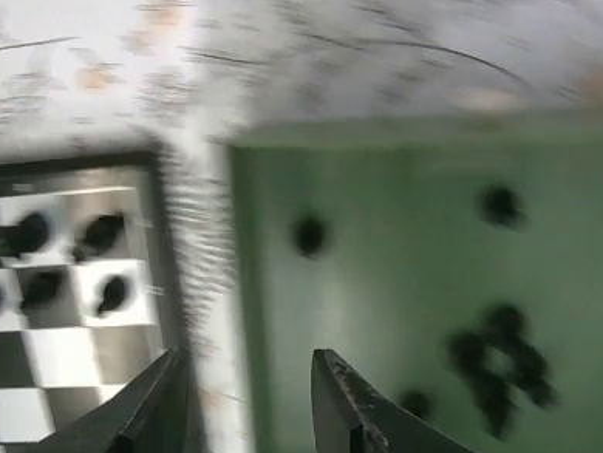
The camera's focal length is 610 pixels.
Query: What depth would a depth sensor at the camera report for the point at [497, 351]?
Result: 281 millimeters
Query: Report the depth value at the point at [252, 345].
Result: 267 millimeters
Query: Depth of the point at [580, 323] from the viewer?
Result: 276 millimeters
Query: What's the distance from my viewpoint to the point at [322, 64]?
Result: 256 millimeters
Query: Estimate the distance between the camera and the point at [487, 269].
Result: 272 millimeters
